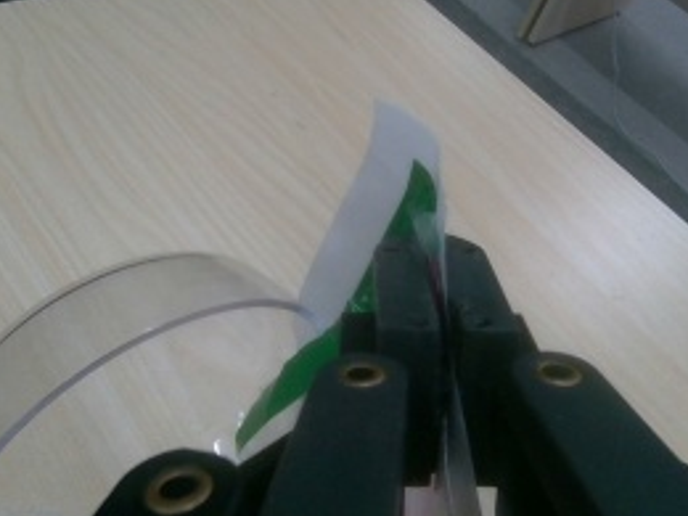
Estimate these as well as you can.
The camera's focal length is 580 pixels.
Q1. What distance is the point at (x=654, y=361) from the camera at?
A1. 34.4 centimetres

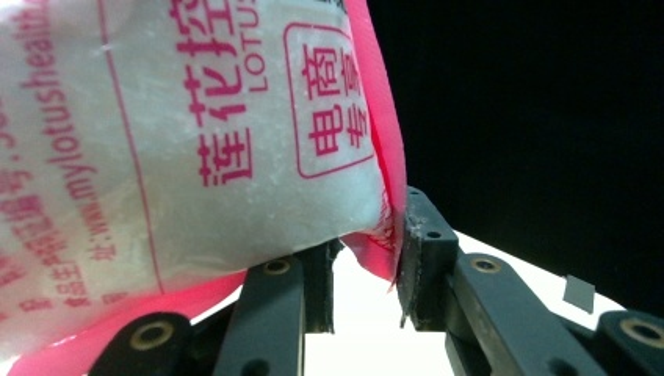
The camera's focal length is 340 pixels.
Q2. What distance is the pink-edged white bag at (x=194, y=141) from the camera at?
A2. 6.0 centimetres

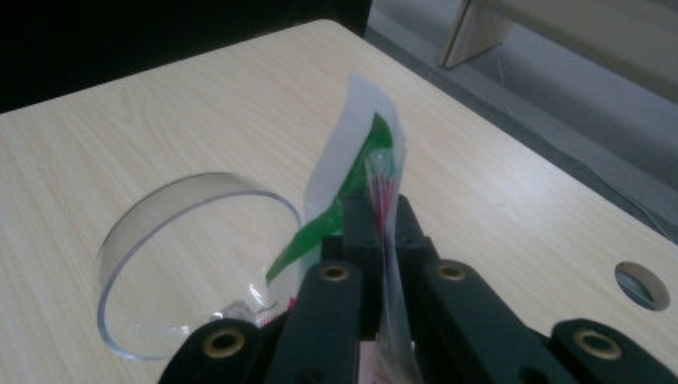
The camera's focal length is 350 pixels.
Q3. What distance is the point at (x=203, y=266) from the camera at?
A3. 28.6 centimetres

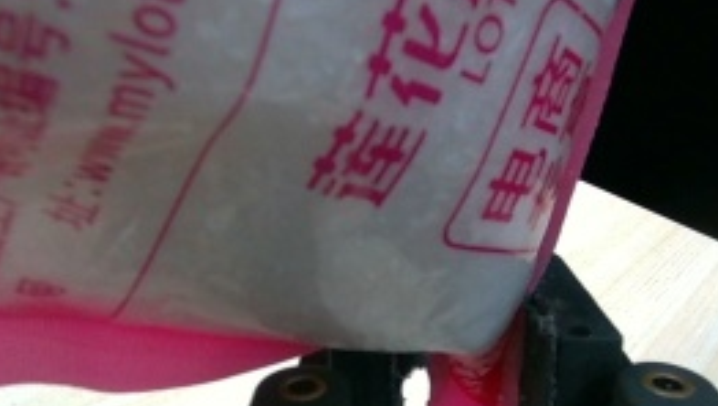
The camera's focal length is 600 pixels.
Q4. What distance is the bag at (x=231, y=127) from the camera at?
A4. 5.7 centimetres

